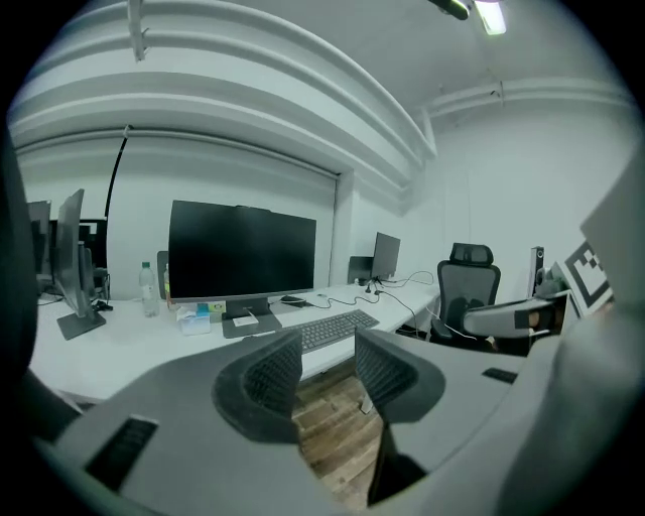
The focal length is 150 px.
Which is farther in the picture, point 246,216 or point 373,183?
point 373,183

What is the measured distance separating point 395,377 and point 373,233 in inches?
61.35

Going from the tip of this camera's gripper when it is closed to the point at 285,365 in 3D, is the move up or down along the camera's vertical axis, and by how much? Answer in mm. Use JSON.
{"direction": "down", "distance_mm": 21}

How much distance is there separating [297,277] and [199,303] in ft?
1.337

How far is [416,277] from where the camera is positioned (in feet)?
5.634

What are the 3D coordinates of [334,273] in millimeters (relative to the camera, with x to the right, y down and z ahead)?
(82, 160, 1417)

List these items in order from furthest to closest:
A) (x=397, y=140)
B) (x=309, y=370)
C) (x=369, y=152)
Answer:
(x=369, y=152), (x=397, y=140), (x=309, y=370)

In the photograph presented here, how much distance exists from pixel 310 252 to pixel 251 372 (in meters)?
0.594

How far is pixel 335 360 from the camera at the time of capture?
0.399 meters

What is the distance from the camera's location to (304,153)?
1.053m

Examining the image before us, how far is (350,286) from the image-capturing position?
1.222 meters

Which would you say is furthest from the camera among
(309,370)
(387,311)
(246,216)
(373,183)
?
(373,183)

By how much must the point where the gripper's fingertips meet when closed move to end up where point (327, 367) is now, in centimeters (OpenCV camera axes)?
(-0.3, 26.3, 26.9)

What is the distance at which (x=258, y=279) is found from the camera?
0.521 metres

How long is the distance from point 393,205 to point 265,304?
177.9 centimetres

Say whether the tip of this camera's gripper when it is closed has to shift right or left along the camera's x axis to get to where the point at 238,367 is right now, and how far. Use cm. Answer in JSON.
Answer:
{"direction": "left", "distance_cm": 5.0}

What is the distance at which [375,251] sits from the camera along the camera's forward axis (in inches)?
45.30

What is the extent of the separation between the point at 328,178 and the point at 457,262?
130.7 cm

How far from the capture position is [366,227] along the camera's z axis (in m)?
1.444

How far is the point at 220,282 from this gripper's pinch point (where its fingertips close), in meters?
0.487

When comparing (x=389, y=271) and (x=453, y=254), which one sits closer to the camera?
(x=453, y=254)

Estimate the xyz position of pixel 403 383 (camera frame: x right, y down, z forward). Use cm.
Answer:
(3.9, 6.3, 5.8)

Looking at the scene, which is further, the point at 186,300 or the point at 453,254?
the point at 453,254

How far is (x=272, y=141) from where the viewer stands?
2.910 feet

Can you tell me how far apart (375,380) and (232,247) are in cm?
52.4

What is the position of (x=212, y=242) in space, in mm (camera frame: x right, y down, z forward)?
(-362, -46, 422)

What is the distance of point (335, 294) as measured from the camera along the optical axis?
995 mm
